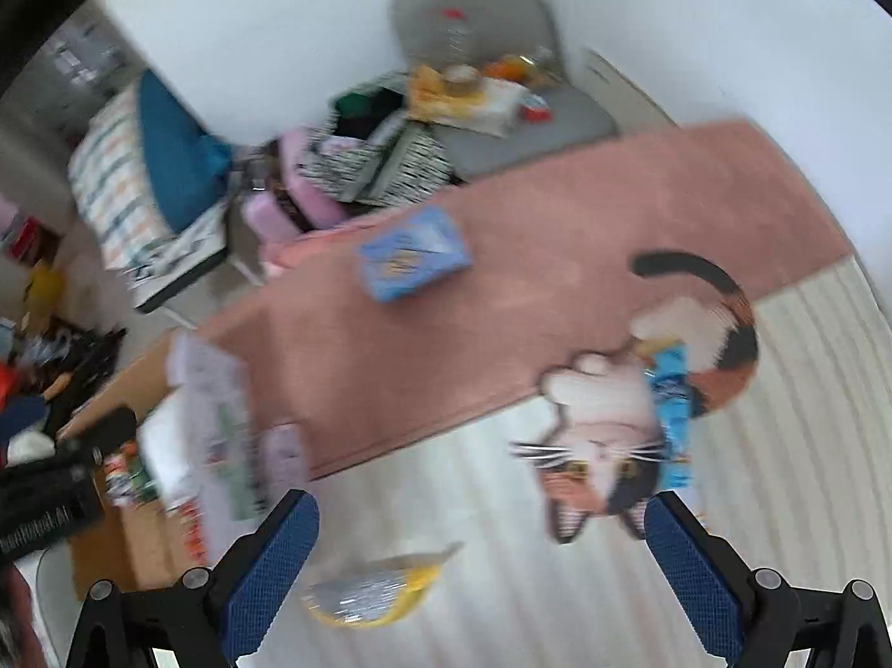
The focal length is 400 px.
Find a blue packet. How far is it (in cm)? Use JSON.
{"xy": [424, 248], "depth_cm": 35.0}
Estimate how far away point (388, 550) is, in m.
0.32
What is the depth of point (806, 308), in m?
0.31
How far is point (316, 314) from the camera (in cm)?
38.8
